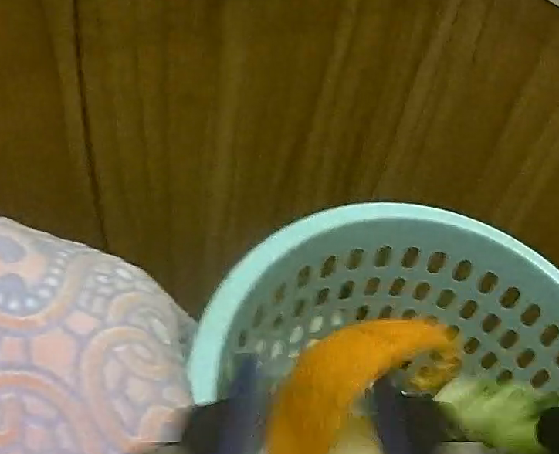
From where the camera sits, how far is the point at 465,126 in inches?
23.64

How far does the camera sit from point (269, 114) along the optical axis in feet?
1.752

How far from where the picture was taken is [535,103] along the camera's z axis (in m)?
0.498

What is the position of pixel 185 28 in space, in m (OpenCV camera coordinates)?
(-0.085, -0.176, 0.392)

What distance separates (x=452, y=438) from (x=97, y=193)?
1.458ft

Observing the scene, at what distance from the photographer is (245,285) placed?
251 millimetres

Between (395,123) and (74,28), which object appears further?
(395,123)

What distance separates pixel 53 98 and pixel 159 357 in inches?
11.34

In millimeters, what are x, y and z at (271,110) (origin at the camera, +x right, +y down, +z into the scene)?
(-10, -133, 530)

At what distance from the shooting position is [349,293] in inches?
13.42

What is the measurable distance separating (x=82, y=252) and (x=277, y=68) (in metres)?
0.352

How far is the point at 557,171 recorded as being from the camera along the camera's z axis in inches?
19.77

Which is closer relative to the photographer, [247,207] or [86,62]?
[86,62]

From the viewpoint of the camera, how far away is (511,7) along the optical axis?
18.63 inches

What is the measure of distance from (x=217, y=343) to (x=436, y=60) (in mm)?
530

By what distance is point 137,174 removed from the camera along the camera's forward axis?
1.570 feet

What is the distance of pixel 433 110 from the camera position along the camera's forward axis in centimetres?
63.6

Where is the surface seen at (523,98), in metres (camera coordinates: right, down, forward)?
(0.293, -0.160, 0.508)

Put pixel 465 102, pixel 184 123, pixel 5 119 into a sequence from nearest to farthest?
pixel 5 119, pixel 184 123, pixel 465 102

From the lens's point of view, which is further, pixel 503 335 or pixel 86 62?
pixel 86 62

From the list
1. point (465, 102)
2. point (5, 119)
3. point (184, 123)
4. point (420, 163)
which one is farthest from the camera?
point (420, 163)

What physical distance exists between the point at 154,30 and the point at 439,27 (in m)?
0.388

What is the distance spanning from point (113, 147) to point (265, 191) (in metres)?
0.243
